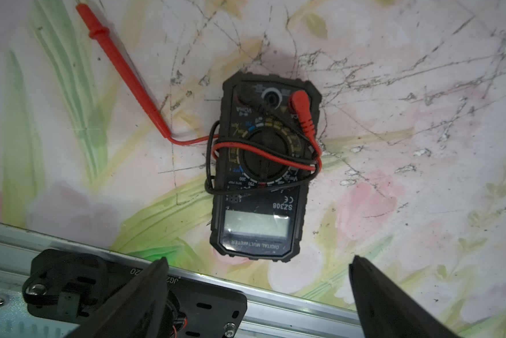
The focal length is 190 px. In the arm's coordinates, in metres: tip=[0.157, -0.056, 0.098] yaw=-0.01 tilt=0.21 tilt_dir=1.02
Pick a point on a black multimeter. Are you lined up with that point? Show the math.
Black multimeter: at (263, 168)
Going straight down, the gripper lands at: (254, 220)
Gap right in the image ≈ 0.007 m
Gap up in the image ≈ 0.034 m
Image right, in the arm's axes = (cos(yaw), sin(yaw)) = (cos(-0.01), sin(-0.01)) = (1.000, -0.010)
Image up, in the arm's axes = (-sin(yaw), cos(yaw)) = (0.010, 1.000)
Move = gap right · image right + gap up · image up = 0.007 · (1.000, -0.010) + 0.034 · (0.010, 1.000) = (0.007, 0.034) m
Target = tip + move = (0.157, -0.056) + (0.007, 0.034) = (0.164, -0.022) m
Length of the move = √(0.007² + 0.034²) = 0.035 m
Lined up (within 0.02 m)? 0.035 ≥ 0.02, so no
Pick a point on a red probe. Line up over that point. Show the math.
Red probe: at (122, 67)
Going straight down, the gripper lands at: (254, 220)
Gap right in the image ≈ -0.086 m
Gap up in the image ≈ 0.095 m
Image right, in the arm's axes = (cos(yaw), sin(yaw)) = (cos(-0.01), sin(-0.01)) = (1.000, -0.010)
Image up, in the arm's axes = (-sin(yaw), cos(yaw)) = (0.010, 1.000)
Move = gap right · image right + gap up · image up = -0.086 · (1.000, -0.010) + 0.095 · (0.010, 1.000) = (-0.085, 0.096) m
Target = tip + move = (0.157, -0.056) + (-0.085, 0.096) = (0.072, 0.040) m
Length of the move = √((-0.085)² + 0.096²) = 0.128 m
Lined up before the move (within 0.02 m)? 0.128 ≥ 0.02, so no
